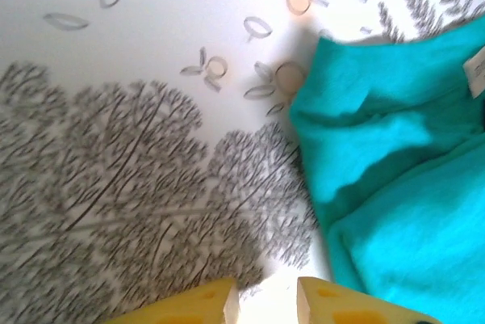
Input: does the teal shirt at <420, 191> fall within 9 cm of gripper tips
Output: Yes.
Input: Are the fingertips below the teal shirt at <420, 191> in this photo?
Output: Yes.
